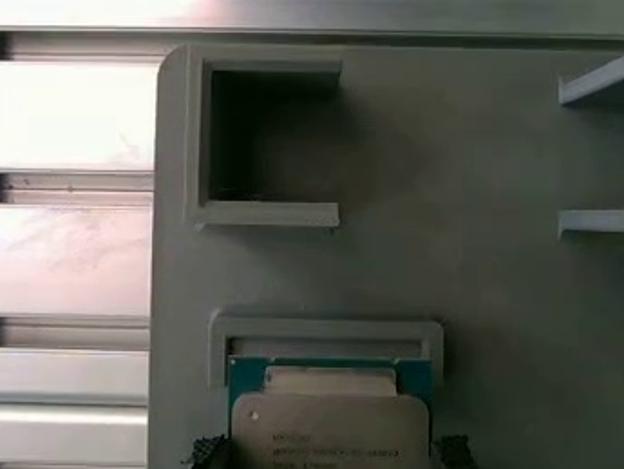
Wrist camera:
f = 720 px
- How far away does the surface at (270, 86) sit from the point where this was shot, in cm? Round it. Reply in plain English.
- The surface at (270, 86) sits 17 cm from the camera.
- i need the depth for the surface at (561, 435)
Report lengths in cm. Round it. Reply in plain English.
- From the lens, the surface at (561, 435) is about 19 cm away.
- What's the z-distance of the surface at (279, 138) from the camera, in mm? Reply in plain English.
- The distance from the camera to the surface at (279, 138) is 189 mm.
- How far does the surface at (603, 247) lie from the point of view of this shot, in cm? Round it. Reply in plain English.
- From the lens, the surface at (603, 247) is about 19 cm away.
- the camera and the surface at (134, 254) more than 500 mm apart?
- no
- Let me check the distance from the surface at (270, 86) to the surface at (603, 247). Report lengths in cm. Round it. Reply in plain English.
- The real-world distance between the surface at (270, 86) and the surface at (603, 247) is approximately 10 cm.
